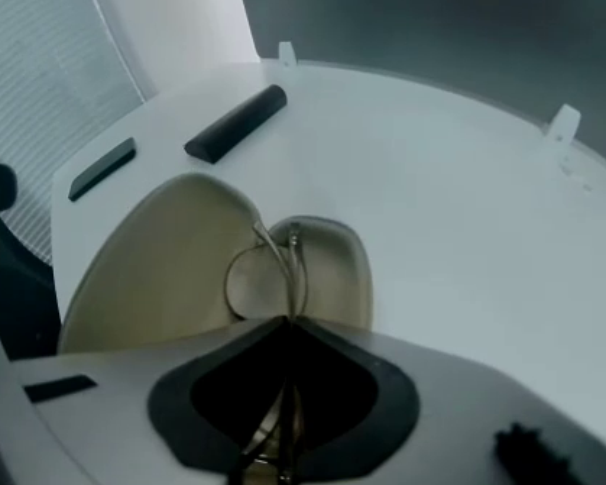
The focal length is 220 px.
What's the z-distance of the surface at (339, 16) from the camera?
Approx. 25.6 cm.
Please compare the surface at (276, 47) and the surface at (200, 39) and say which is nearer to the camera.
The surface at (276, 47).
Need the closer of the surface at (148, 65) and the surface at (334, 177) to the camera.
The surface at (334, 177).
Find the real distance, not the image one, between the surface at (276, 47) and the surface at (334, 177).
Approx. 41.7 cm.
